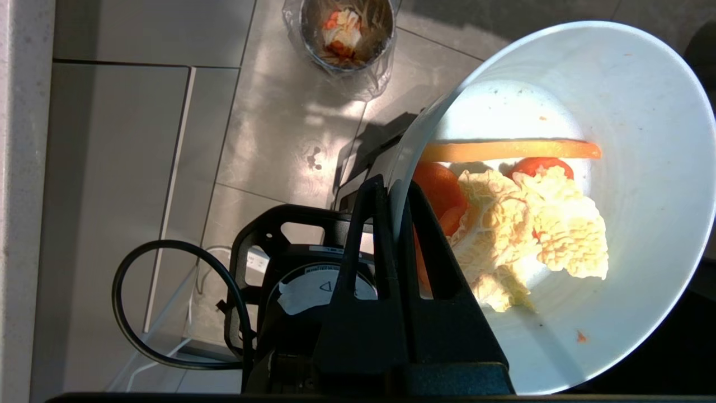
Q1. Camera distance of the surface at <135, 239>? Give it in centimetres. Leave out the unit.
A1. 59.9

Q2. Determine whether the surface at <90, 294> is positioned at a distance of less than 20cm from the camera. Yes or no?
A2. no

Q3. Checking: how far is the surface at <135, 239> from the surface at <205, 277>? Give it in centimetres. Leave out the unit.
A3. 68.2

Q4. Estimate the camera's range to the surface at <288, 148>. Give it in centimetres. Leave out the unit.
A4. 111.7

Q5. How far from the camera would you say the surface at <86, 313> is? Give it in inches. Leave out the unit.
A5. 19.9

